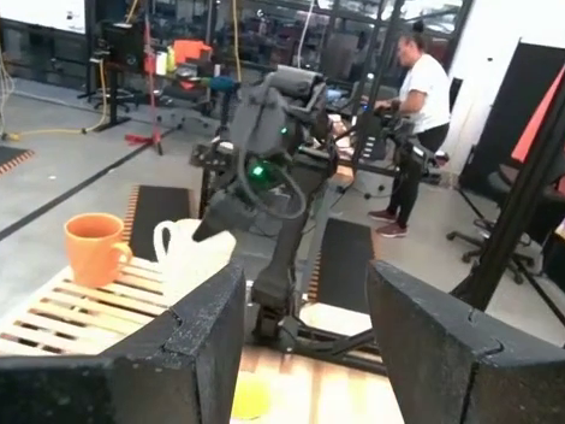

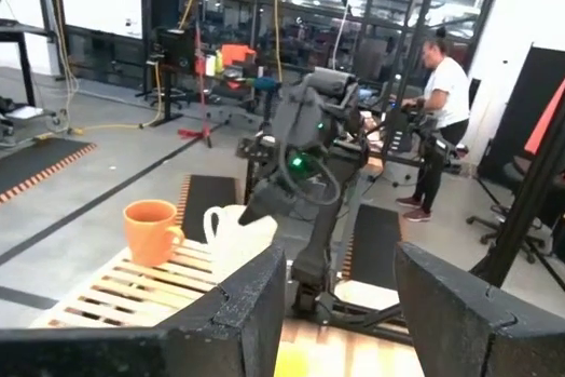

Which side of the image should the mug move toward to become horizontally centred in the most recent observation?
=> Right
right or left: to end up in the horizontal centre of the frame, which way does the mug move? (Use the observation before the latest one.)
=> Right
